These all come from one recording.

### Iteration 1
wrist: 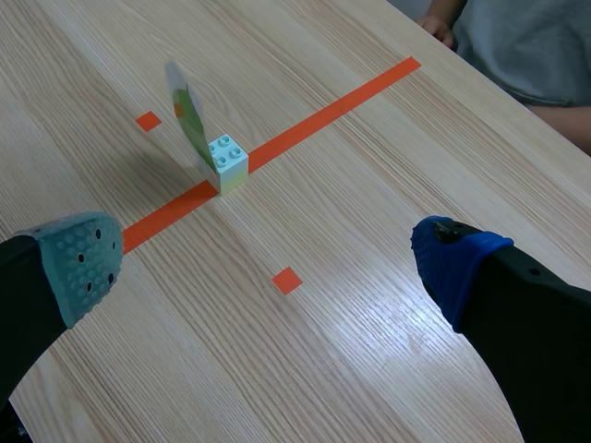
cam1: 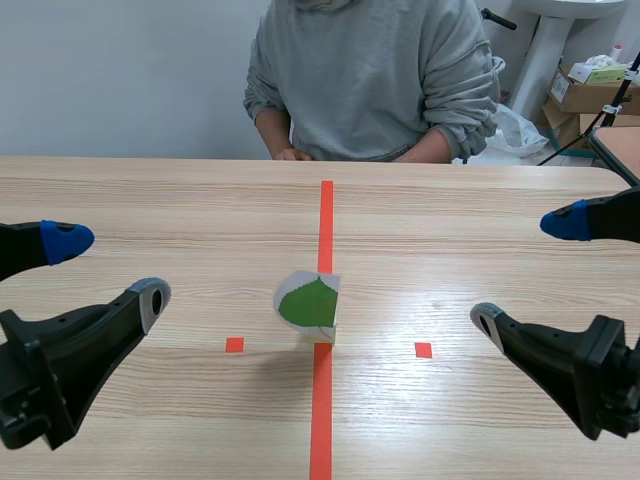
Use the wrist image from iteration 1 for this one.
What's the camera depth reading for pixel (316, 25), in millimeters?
around 477 mm


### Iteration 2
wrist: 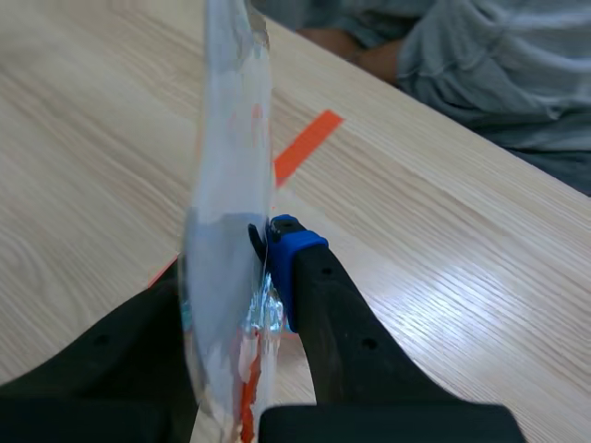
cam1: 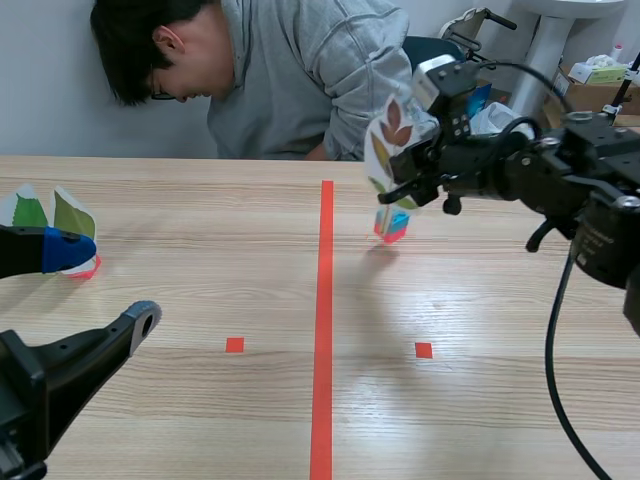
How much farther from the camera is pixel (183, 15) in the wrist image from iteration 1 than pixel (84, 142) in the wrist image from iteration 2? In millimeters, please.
151 mm

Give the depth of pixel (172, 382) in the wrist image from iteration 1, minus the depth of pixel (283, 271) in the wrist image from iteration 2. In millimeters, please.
157 mm

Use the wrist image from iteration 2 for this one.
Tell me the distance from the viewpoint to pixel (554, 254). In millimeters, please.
around 274 mm

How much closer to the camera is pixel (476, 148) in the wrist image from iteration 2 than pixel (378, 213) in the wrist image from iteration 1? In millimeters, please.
48 mm

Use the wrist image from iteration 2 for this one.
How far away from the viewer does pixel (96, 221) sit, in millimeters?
around 266 mm

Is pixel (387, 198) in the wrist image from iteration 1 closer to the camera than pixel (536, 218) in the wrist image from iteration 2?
no

